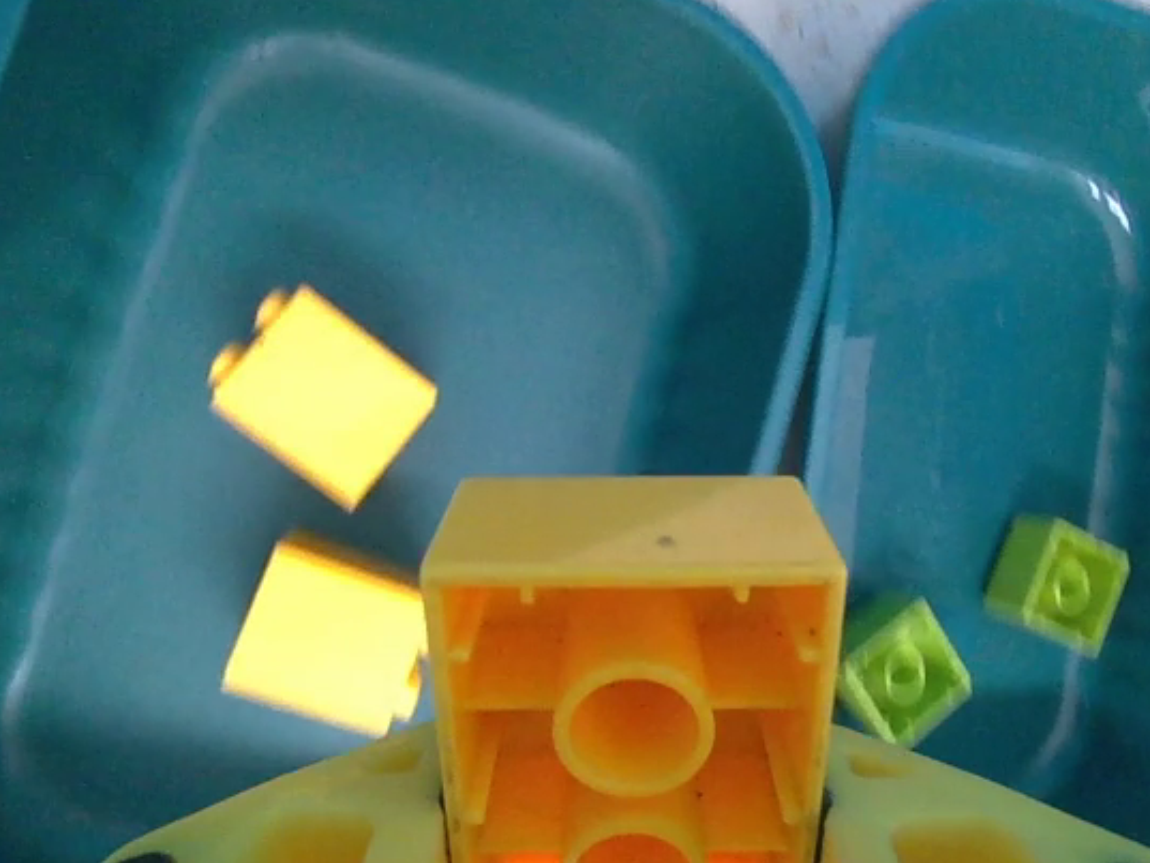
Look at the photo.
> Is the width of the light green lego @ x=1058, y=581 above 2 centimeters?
Yes
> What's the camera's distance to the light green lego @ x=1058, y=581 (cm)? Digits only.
26.2
